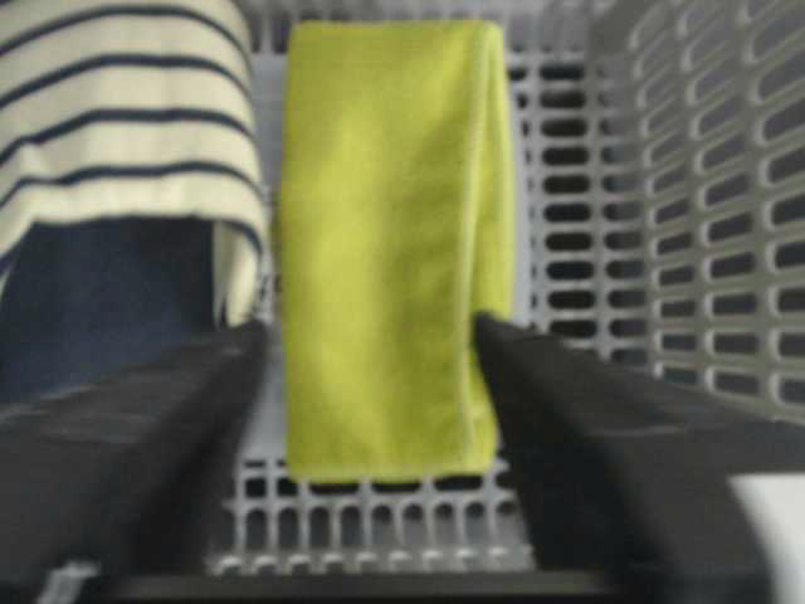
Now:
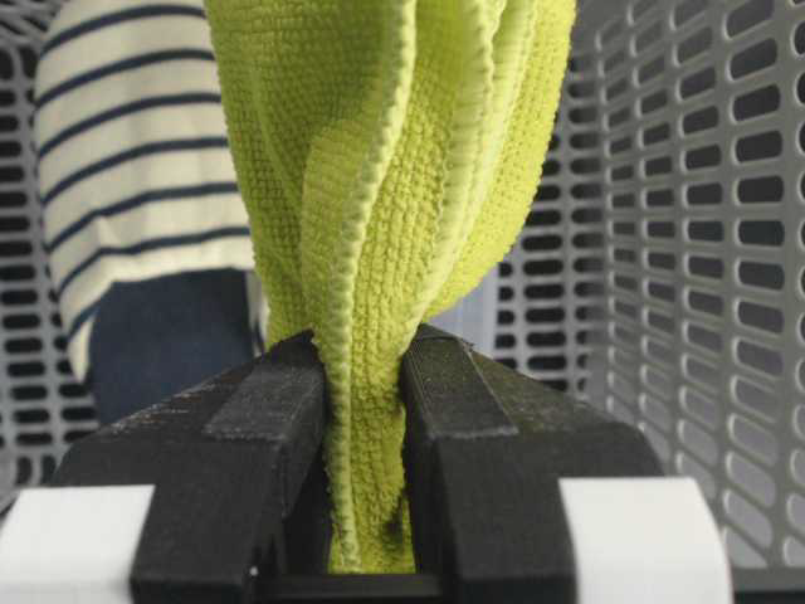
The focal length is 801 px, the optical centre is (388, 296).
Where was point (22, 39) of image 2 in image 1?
out of view
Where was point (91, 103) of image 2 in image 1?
[33, 9]
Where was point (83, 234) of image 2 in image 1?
[3, 163]
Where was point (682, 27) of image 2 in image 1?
out of view
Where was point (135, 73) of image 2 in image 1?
out of view
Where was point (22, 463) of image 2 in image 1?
out of view
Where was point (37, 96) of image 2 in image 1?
out of view
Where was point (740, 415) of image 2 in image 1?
out of view
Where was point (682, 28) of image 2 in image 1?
out of view
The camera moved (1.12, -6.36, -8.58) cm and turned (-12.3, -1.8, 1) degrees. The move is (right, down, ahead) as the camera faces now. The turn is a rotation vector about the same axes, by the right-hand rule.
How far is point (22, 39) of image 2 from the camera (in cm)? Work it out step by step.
Match in image 1: out of view, so can't triangulate
Depth ≈ 37.4 cm
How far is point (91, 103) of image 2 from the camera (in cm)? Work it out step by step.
Match in image 1: (33, 9)
Lens distortion: small
Corrected for the turn = (33, 9) rotated by (12.3, 1.8, -1) degrees = (19, -192)
Shift in y = -192 − 103 = -295 px
Pixels from centre = -192 − 296 = -488 px
Depth = (focal length × move down − pixels from centre × move ahead) / shift = (801 × (-6.36) − (-488) × (-8.58)) / (-295) = (-5094.36 − 4187.04) / (-295) = -9281.4 / (-295) = 31.5 cm
